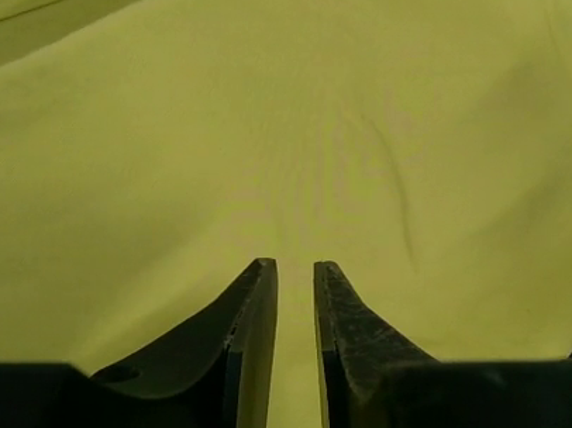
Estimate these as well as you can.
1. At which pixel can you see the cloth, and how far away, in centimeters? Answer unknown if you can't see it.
column 352, row 75, 21.2 cm
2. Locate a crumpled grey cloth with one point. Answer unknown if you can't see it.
unknown
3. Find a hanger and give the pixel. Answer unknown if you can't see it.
unknown
